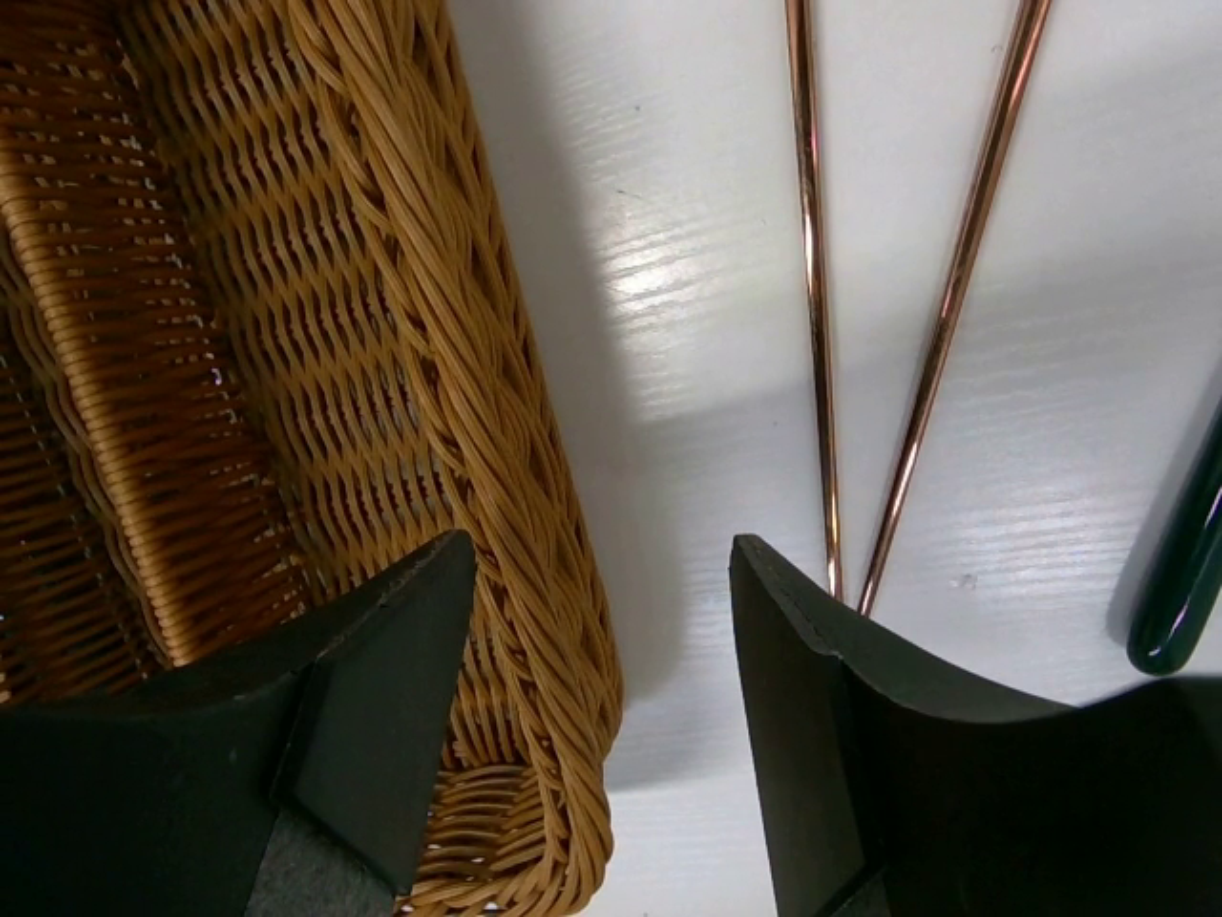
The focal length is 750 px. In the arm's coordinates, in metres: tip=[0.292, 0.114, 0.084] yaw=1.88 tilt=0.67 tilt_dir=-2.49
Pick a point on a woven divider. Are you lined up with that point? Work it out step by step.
Woven divider: at (249, 201)
Spot straight below the gripper: (673, 460)
Gap right in the picture ≈ -0.124 m
Gap up in the picture ≈ 0.073 m
Picture right, in the arm's axes = (cos(yaw), sin(yaw)) = (cos(1.88), sin(1.88)) = (-0.304, 0.953)
Picture up, in the arm's axes = (-sin(yaw), cos(yaw)) = (-0.953, -0.304)
Move = gap right × picture right + gap up × picture up = -0.124 × (-0.304, 0.953) + 0.073 × (-0.953, -0.304) = (-0.032, -0.140) m
New position = tip + move = (0.292, 0.114) + (-0.032, -0.140) = (0.260, -0.026) m
Length of the move = √((-0.032)² + (-0.140)²) = 0.144 m
Lined up (within 0.02 m)? 0.144 ≥ 0.02, so no
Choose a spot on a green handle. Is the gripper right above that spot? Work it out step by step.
Green handle: at (1186, 574)
Spot straight below the gripper: (673, 460)
Gap right in the picture ≈ 0.131 m
Gap up in the picture ≈ -0.019 m
Picture right, in the arm's axes = (cos(yaw), sin(yaw)) = (cos(1.88), sin(1.88)) = (-0.304, 0.953)
Picture up, in the arm's axes = (-sin(yaw), cos(yaw)) = (-0.953, -0.304)
Move = gap right × picture right + gap up × picture up = 0.131 × (-0.304, 0.953) + (-0.019) × (-0.953, -0.304) = (-0.022, 0.131) m
New position = tip + move = (0.292, 0.114) + (-0.022, 0.131) = (0.270, 0.245) m
Length of the move = √((-0.022)² + 0.131²) = 0.133 m
Lined up (within 0.02 m)? 0.133 ≥ 0.02, so no
